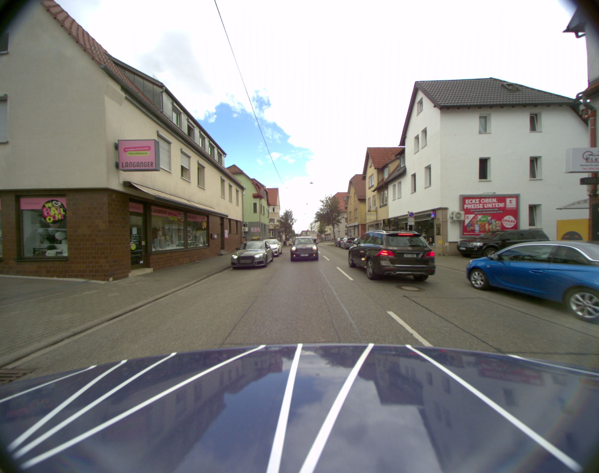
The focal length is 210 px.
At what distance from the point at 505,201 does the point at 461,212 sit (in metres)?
3.26

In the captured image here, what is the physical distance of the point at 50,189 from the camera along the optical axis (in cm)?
673

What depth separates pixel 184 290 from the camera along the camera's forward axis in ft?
22.8

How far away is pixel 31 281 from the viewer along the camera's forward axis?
696cm

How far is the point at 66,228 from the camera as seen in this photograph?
8138mm

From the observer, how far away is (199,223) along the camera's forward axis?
13451mm

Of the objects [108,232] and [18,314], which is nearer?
[18,314]

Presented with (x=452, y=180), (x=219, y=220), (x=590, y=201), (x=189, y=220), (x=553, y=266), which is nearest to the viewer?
(x=553, y=266)

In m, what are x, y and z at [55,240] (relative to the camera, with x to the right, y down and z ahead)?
(-8.60, 0.06, 7.37)

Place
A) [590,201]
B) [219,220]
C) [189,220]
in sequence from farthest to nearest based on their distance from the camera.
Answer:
[219,220] > [189,220] > [590,201]

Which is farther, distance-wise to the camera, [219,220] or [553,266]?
[219,220]

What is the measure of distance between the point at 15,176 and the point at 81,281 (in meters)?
3.93

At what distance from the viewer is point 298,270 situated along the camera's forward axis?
1008 cm

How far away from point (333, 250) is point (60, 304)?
1932 centimetres

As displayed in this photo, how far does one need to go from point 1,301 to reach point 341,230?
52741 mm

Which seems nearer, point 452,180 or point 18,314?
point 18,314

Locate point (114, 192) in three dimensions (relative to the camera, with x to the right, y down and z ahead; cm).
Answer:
(-627, -156, 708)

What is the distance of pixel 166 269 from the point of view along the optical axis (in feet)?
32.7

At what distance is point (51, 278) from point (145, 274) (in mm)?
2481

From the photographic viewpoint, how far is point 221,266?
11.8 metres

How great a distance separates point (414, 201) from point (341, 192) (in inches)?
1708

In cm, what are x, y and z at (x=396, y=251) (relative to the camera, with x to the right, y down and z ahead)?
(258, 34, 569)

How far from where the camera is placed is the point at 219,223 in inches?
639
